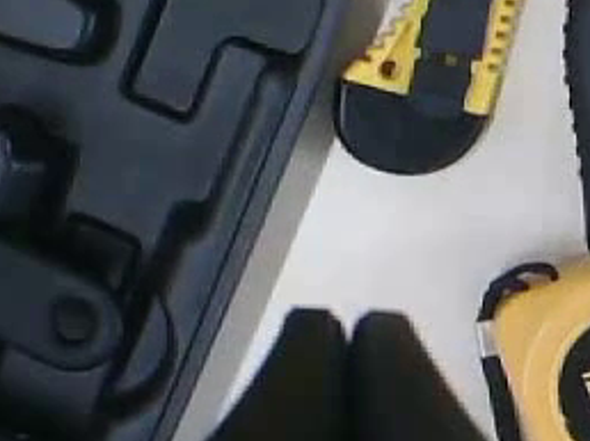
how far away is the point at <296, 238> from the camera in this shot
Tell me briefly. Along the camera's viewing axis, the point at <296, 238> is 290 millimeters out.
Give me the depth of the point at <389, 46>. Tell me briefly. The distance between the lens and the point at <389, 46> is 266 millimeters.
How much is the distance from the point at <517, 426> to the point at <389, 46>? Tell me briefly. The point at <517, 426> and the point at <389, 46> are 100 millimeters apart.
